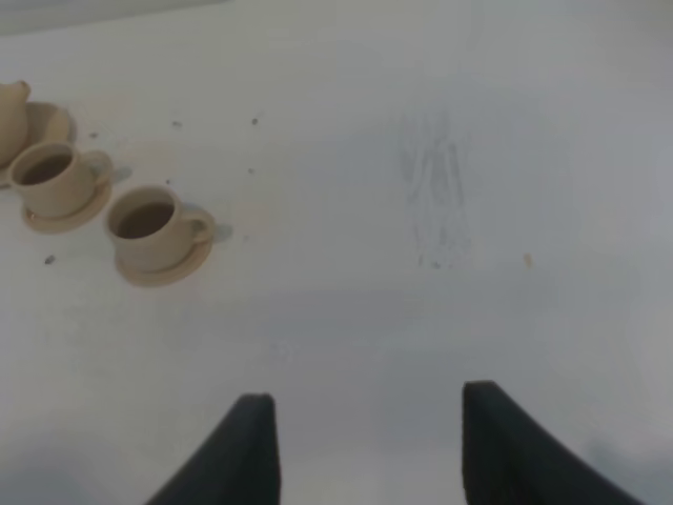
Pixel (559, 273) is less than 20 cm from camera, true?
no
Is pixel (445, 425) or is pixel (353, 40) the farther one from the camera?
pixel (353, 40)
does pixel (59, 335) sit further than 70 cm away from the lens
no
